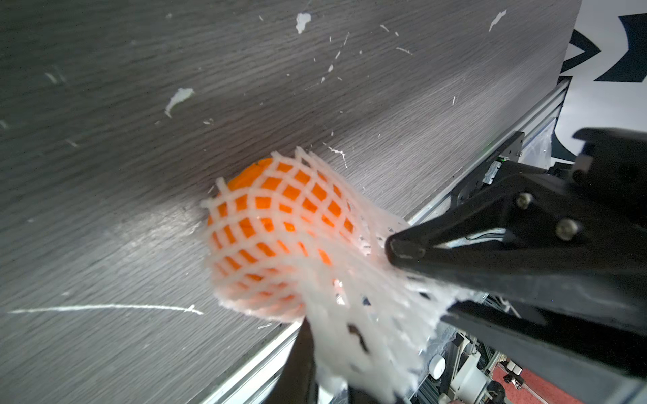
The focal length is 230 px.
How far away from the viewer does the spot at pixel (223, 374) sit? ~0.183 metres
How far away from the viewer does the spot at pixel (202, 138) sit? ~0.114 metres
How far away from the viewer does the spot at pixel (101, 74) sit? ~0.087 metres
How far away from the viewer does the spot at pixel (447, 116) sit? ~0.242 metres
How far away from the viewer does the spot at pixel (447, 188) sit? ~0.300 metres
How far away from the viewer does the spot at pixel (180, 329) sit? ~0.143 metres
